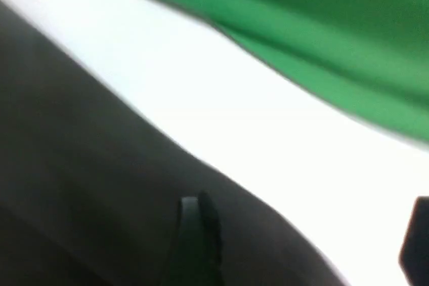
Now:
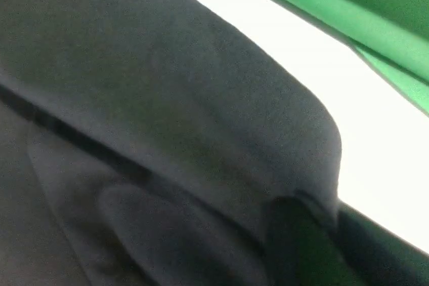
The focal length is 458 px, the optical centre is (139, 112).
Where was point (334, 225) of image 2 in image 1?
on the gripper
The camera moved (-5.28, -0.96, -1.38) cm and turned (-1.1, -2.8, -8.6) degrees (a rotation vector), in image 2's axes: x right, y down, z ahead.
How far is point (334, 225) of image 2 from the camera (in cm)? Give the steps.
In image 1: it moves with the camera, so can't triangulate
Estimated depth ~ 9.5 cm
